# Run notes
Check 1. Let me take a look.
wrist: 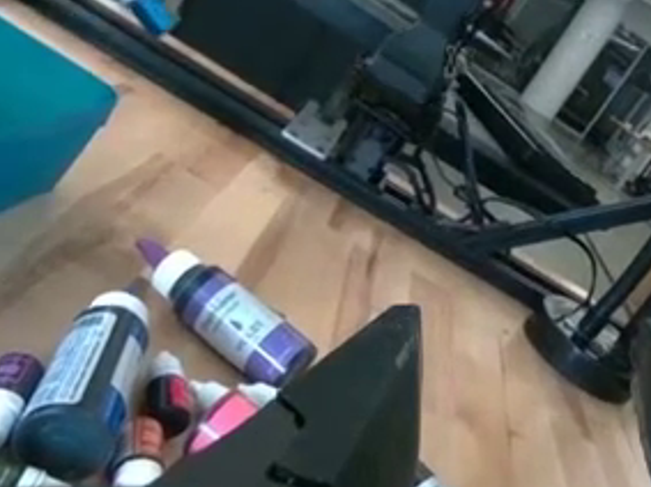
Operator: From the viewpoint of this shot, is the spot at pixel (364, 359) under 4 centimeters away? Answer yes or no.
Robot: no
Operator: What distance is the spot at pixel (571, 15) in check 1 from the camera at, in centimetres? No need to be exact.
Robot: 337
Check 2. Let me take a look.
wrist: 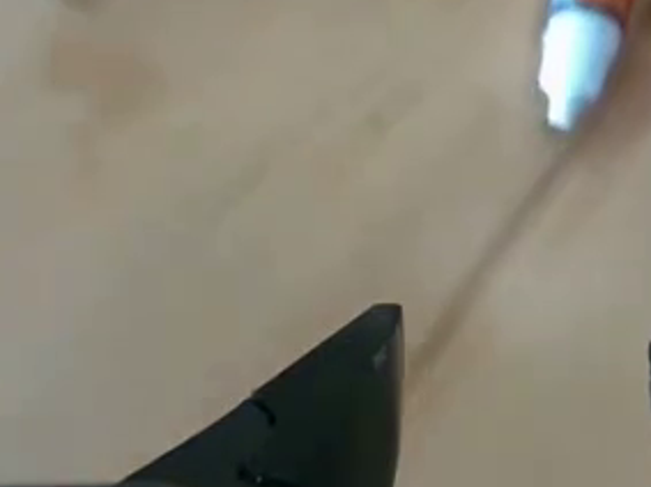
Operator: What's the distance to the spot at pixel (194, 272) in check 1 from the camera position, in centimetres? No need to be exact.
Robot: 41
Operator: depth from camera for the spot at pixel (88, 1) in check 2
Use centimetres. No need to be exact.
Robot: 18
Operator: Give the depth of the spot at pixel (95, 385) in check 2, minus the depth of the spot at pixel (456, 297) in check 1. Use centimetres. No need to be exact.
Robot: -45
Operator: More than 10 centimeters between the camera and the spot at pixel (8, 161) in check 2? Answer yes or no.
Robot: yes
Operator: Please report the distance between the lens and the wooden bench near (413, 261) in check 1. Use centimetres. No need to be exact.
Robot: 64
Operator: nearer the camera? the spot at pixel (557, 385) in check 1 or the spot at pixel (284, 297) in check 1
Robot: spot at pixel (284, 297) in check 1
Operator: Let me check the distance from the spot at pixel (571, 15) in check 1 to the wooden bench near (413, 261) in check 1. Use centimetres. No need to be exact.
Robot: 314
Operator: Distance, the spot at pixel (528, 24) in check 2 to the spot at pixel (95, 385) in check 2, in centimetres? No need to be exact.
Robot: 13
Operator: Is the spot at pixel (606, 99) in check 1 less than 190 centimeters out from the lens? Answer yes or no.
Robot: no
